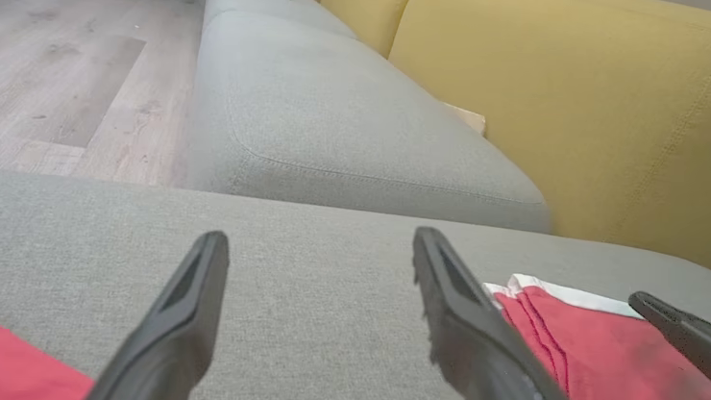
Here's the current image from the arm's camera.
Question: Camera distance of the spot at <351, 348>?
Answer: Its depth is about 0.278 m.

Question: The spot at <295, 240> is it farther from camera than the yellow backrest at <596, 95>? True or false?
Answer: False.

Question: Guess how far the spot at <246, 240> is from the lens.
Answer: Looks like 0.352 m.

Question: Tell me how far it is between the yellow backrest at <596, 95> and the spot at <246, 240>.
Answer: ~0.707 m

